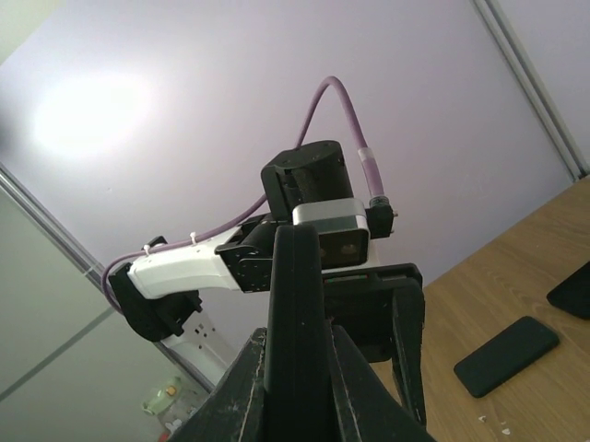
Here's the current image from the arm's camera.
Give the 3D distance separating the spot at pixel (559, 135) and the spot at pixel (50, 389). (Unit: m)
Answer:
Roughly 1.419 m in a straight line.
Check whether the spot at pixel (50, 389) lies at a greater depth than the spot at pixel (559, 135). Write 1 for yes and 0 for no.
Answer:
1
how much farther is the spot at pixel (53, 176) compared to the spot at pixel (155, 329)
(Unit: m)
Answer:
Approximately 0.297 m.
